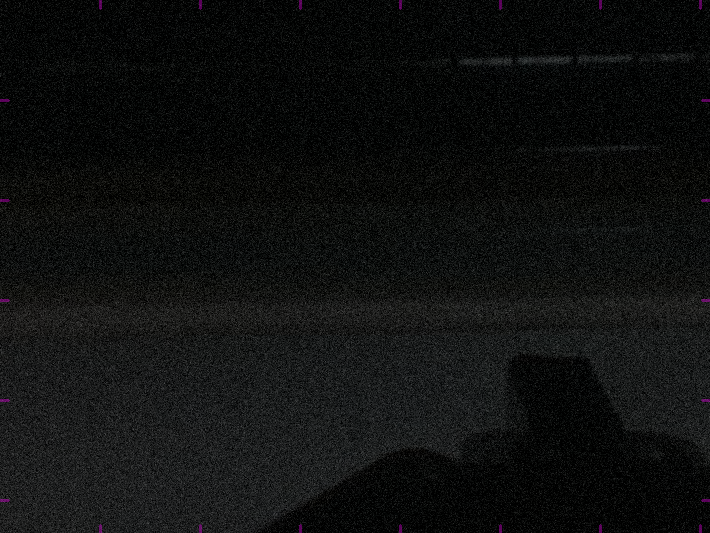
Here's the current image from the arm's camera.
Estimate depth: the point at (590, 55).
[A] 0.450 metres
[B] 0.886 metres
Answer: [A] 0.450 metres
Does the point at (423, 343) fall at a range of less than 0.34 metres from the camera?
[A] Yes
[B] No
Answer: [B] No
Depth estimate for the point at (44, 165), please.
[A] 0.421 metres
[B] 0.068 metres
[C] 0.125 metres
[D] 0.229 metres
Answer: [A] 0.421 metres
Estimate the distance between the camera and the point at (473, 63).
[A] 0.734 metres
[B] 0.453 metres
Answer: [B] 0.453 metres
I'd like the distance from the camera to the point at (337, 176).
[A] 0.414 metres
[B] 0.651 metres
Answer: [A] 0.414 metres
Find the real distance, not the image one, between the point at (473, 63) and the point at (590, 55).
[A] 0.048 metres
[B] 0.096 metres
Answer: [A] 0.048 metres
